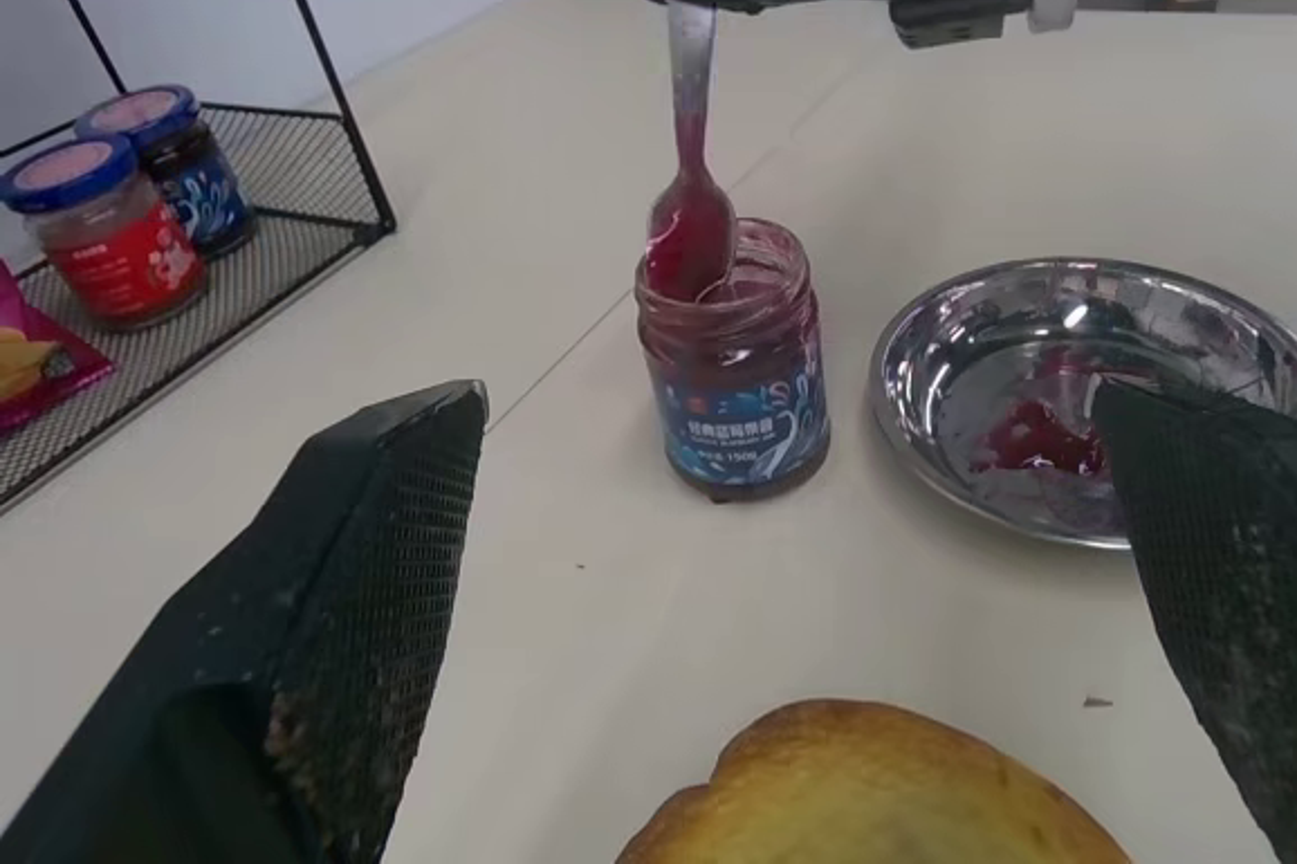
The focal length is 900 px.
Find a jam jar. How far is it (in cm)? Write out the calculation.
Pixel: (734, 357)
Edge pixels: (653, 381), (818, 344)
Size in pixels = sqrt((818 - 653)^2 + (381 - 344)^2) = 169 px
Actual size ≈ 5.0 cm
Distance from the camera = focal length * actual size / size in pixels = 900 * 5.0 / 169 = 26.6 cm
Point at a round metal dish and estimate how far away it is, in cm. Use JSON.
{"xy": [1010, 335], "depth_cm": 31.9}
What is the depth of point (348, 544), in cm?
6.6
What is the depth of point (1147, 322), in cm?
30.7
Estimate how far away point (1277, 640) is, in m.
0.07
